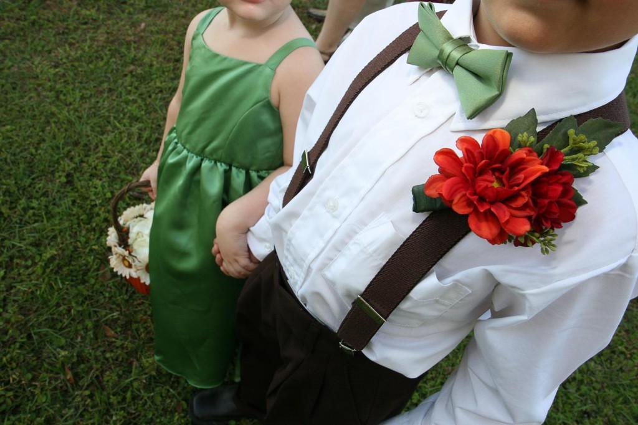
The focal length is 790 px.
**What's the actual width across the black shoe at pixel (215,405)?**
0.07 meters or so.

**Find the real distance, not the image one, between the green dress at pixel (197,196) and the black shoe at pixel (215,405).**
Roughly 0.43 meters.

